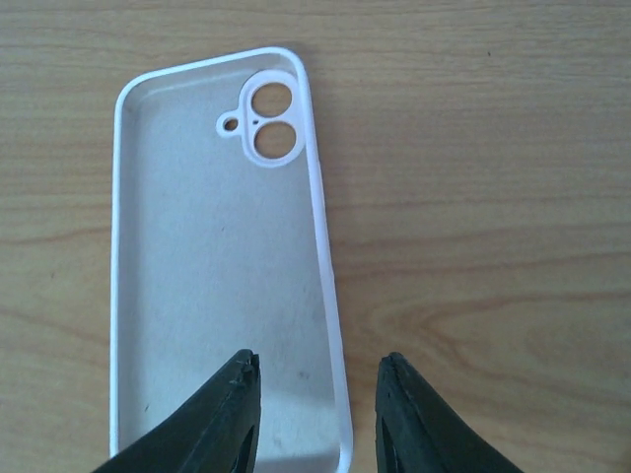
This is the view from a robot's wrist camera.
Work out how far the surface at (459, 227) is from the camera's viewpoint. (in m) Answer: 0.130
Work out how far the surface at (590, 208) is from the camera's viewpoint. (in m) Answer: 0.125
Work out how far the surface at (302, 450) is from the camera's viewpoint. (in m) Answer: 0.116
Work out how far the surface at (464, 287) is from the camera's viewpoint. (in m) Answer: 0.125
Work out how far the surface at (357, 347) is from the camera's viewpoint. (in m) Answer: 0.125
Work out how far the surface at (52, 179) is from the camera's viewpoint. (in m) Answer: 0.157
